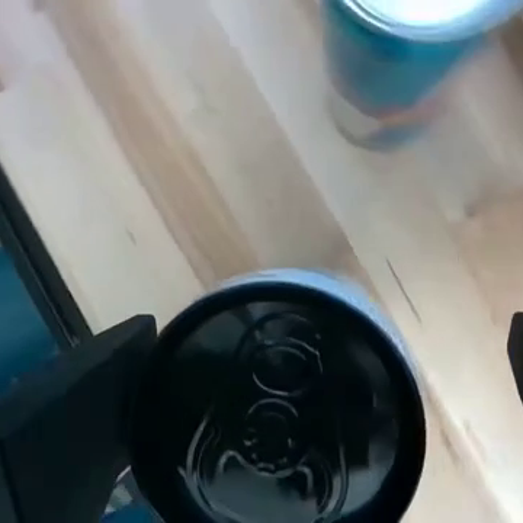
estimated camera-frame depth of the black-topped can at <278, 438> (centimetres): 8.9
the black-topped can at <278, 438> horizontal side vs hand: left
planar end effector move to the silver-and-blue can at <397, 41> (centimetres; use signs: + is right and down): [1.2, -6.5]
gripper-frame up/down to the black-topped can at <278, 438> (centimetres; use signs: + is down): 0.7
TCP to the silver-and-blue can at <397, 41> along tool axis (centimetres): 2.1
